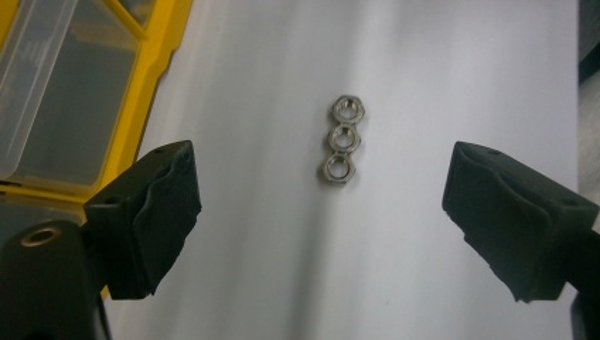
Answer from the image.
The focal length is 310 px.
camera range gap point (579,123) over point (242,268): 4.6 cm
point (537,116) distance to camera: 21.5 cm
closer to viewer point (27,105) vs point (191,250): point (27,105)
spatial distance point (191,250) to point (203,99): 11.3 cm
